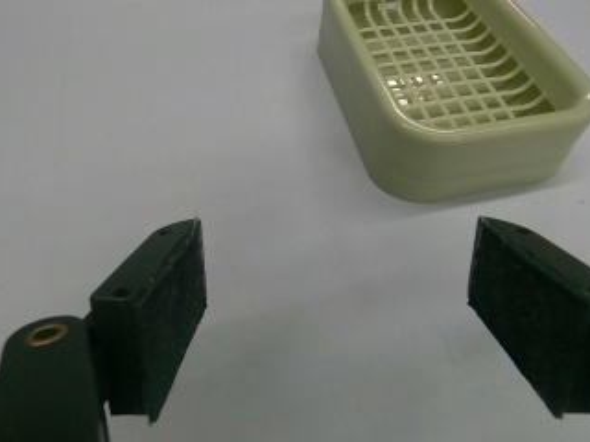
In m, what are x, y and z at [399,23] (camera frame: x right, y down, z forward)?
(0.053, -0.101, 0.202)

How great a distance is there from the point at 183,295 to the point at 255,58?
162mm

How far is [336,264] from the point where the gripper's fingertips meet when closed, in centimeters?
3.2

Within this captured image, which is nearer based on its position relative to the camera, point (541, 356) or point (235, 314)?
point (541, 356)

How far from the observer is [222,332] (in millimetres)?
129

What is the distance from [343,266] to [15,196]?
0.133 m

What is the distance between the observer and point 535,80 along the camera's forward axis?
0.544ft

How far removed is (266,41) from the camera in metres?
0.218

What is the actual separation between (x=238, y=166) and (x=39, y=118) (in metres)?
0.099

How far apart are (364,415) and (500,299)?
0.054 m

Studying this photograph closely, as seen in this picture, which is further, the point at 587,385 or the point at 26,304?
the point at 26,304

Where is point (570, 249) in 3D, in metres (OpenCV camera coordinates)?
(0.102, 0.011, 0.146)

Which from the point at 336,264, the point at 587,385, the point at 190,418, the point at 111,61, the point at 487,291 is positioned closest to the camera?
the point at 587,385

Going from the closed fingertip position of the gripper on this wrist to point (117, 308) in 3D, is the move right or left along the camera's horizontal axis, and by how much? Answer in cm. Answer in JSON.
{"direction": "left", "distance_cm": 3.9}

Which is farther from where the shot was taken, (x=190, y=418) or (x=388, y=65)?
(x=388, y=65)

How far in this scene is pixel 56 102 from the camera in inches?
7.47

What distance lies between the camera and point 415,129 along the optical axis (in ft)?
0.447

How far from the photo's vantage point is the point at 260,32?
8.77 inches

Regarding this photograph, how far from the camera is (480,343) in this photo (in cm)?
12.7

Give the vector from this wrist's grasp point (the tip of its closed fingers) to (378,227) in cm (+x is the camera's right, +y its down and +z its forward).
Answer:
(2.1, -0.4, 3.9)

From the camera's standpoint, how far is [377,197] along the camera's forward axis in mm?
159

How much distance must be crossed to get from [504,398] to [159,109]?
7.00 inches

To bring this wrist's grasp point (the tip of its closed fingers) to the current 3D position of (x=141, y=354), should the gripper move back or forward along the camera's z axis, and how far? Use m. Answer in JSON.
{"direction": "back", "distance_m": 0.047}

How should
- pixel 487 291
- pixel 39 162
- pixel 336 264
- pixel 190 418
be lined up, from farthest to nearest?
pixel 39 162, pixel 336 264, pixel 190 418, pixel 487 291

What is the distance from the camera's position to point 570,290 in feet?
0.223

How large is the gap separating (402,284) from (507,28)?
0.131 meters

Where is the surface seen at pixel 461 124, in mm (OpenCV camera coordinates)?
(68, -40, 163)
